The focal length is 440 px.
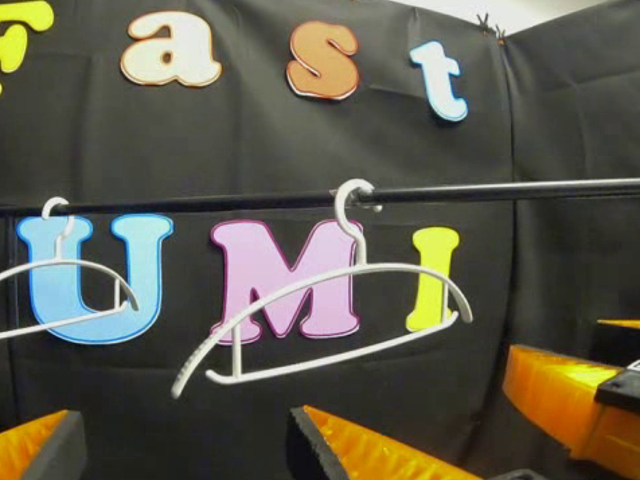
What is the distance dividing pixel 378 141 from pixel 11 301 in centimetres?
102.5

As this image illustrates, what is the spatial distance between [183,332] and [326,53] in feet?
3.033

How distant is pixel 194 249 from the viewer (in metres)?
0.883

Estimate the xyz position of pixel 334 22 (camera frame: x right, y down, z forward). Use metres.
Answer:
(0.089, -0.734, 1.156)

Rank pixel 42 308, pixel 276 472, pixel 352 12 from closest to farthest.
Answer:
pixel 42 308 < pixel 276 472 < pixel 352 12

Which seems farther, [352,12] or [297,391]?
[352,12]

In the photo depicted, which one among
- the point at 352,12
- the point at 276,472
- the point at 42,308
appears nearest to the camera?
the point at 42,308

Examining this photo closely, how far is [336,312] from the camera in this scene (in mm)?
990

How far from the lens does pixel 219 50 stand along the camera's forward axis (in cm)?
98.5

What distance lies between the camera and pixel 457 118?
4.189 feet

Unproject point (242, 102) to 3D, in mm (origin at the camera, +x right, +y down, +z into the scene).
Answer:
(-178, -386, 1004)

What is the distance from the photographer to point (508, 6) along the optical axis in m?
1.787

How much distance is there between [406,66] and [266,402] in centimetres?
113.8

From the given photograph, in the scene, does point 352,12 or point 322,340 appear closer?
point 322,340

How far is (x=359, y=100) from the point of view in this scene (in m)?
1.154

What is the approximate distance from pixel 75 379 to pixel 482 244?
115.2cm

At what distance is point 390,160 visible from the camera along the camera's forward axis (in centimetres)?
117.4

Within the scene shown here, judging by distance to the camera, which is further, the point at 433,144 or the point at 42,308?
the point at 433,144

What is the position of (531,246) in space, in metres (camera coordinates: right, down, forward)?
(0.702, 0.033, 1.282)

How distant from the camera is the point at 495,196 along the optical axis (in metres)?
0.418

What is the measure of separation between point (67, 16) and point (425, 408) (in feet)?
5.049

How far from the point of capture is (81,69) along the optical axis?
81.3 centimetres

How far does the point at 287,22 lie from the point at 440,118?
561 millimetres
